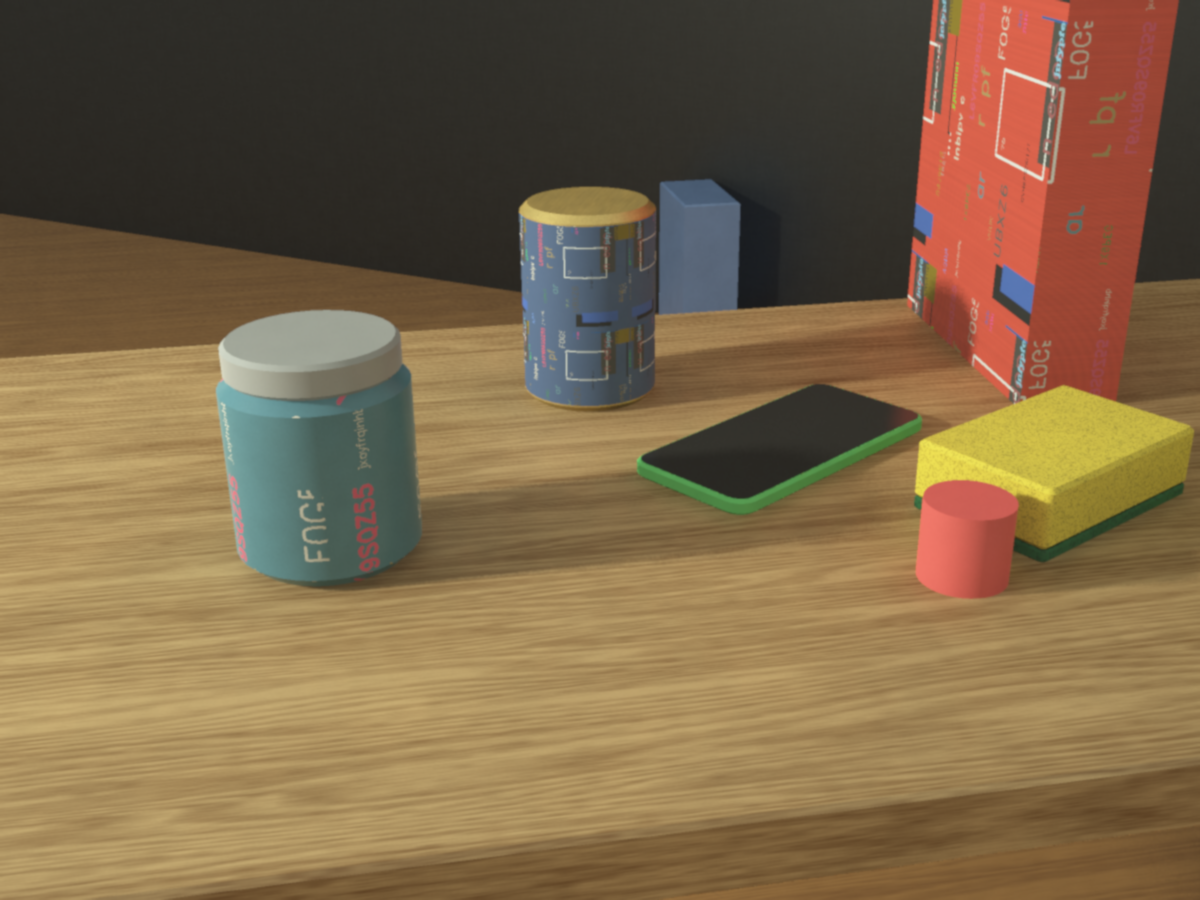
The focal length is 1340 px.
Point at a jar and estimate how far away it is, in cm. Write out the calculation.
Position in the image: (319, 446)
Edge pixels: (308, 311), (328, 585)
Apparent span = √((328 - 308)² + (585 - 311)²) = 275 px
Actual span ≈ 11.9 cm
Depth = focal length × actual span / apparent span = 1340 × 11.9 / 275 = 58.0 cm
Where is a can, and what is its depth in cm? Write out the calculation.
Position in the image: (588, 297)
Edge pixels: (587, 187), (587, 411)
Apparent span = 411 - 187 = 224 px
Actual span ≈ 12.4 cm
Depth = focal length × actual span / apparent span = 1340 × 12.4 / 224 = 74.2 cm
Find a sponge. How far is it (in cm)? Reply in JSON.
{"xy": [1064, 465], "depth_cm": 58.6}
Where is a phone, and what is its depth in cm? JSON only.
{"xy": [777, 447], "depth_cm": 67.3}
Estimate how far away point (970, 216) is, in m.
0.79
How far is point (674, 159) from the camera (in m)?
3.20
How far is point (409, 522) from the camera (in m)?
0.58
